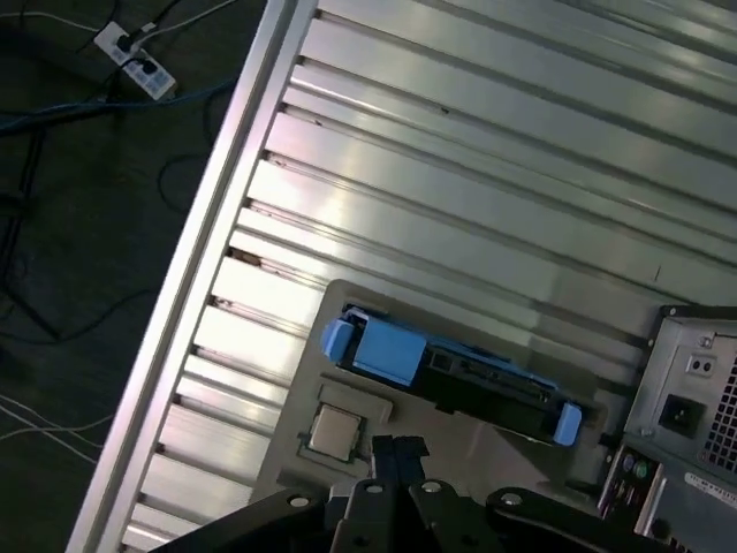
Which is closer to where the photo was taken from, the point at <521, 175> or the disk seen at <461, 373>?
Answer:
the disk seen at <461, 373>
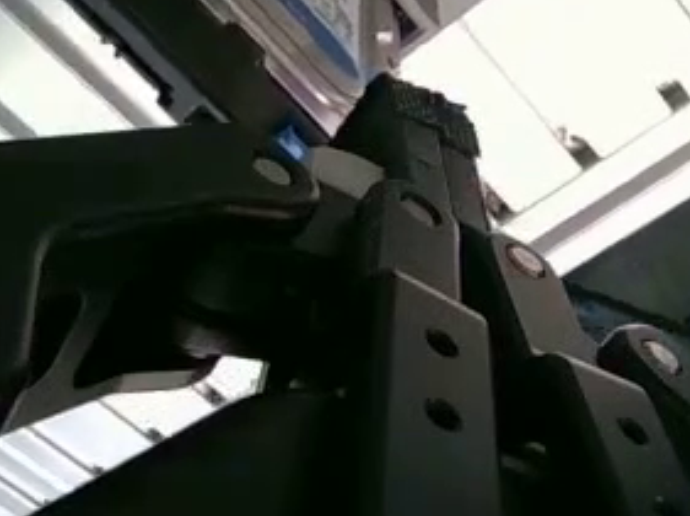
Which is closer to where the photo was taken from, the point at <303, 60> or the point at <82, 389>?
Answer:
the point at <82, 389>
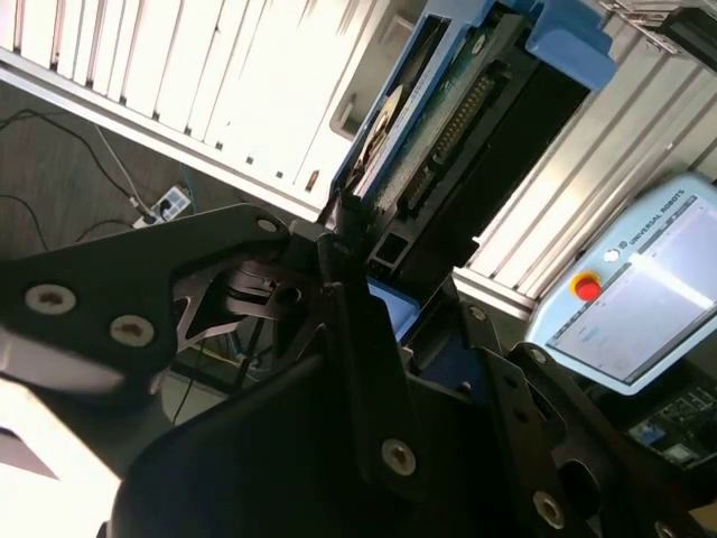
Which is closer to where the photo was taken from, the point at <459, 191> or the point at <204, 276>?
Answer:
the point at <204, 276>
